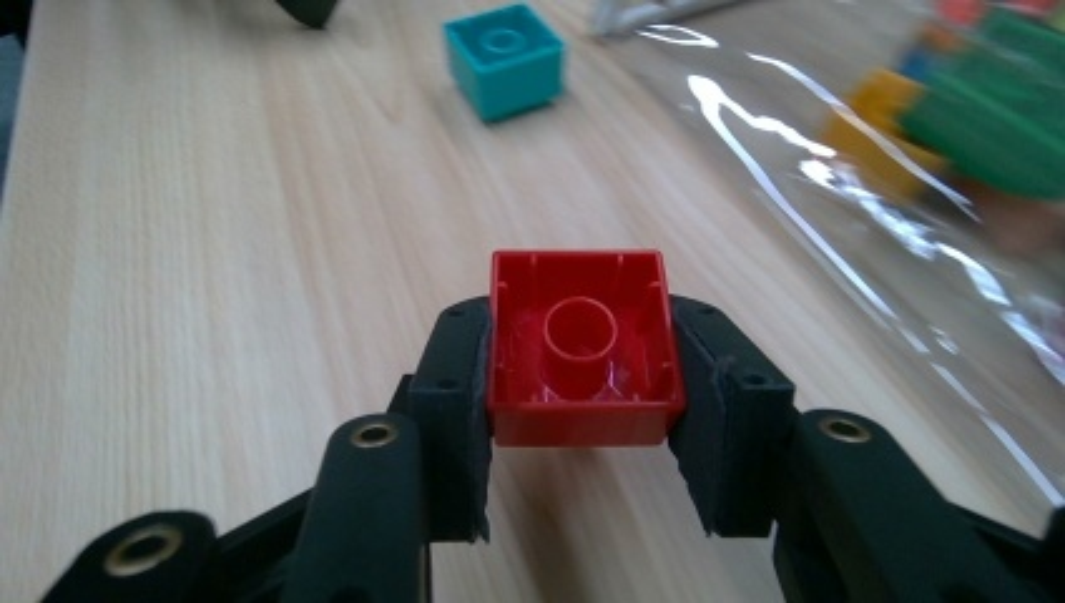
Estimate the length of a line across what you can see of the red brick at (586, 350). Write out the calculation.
True size ≈ 3.6 cm
Edge pixels: (586, 252), (586, 445)
Apparent size = 445 − 252 = 193 px
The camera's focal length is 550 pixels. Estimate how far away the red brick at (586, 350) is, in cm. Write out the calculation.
Distance from the camera = focal length × true size / apparent size = 550 × 3.6 / 193 = 10.3 cm
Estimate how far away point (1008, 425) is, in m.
0.13
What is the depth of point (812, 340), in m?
0.14
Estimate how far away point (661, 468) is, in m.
0.12
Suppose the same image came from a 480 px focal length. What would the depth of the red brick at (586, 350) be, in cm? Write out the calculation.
Distance from the camera = focal length × true size / apparent size = 480 × 3.6 / 193 = 9.0 cm
